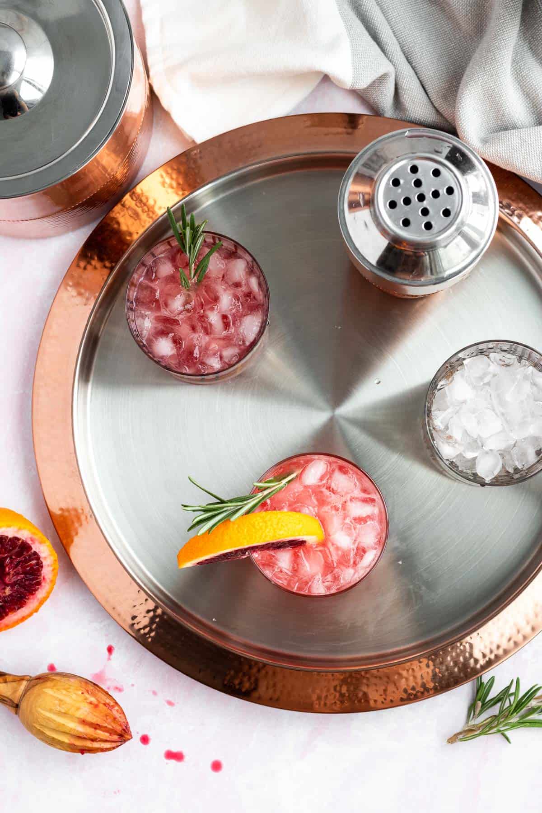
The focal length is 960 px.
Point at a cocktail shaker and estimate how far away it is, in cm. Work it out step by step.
Pixel: (417, 211)
Edge pixels: (397, 294), (436, 130)
Span in pixels = sqrt((436 - 397)**2 + (294 - 130)**2) = 169 px
True span ~ 9.4 cm
Depth = focal length * true span / span in pixels = 960 * 9.4 / 169 = 53.4 cm
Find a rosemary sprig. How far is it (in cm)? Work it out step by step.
Pixel: (232, 504)
Edge pixels: (189, 528), (296, 475)
Span in pixels = sqrt((296 - 189)**2 + (528 - 475)**2) = 119 px
True span ~ 6.6 cm
Depth = focal length * true span / span in pixels = 960 * 6.6 / 119 = 53.2 cm
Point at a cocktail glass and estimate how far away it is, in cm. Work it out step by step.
Pixel: (199, 311)
Edge pixels: (129, 280), (263, 337)
Span in pixels = sqrt((263 - 129)**2 + (337 - 280)**2) = 146 px
True span ~ 8.4 cm
Depth = focal length * true span / span in pixels = 960 * 8.4 / 146 = 55.2 cm
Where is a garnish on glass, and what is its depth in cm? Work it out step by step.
Pixel: (245, 525)
Edge pixels: (179, 551), (314, 517)
Span in pixels = sqrt((314 - 179)**2 + (551 - 517)**2) = 139 px
True span ~ 7.5 cm
Depth = focal length * true span / span in pixels = 960 * 7.5 / 139 = 51.8 cm
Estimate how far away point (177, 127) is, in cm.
61.3
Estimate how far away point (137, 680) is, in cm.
60.5
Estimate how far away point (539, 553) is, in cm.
57.6
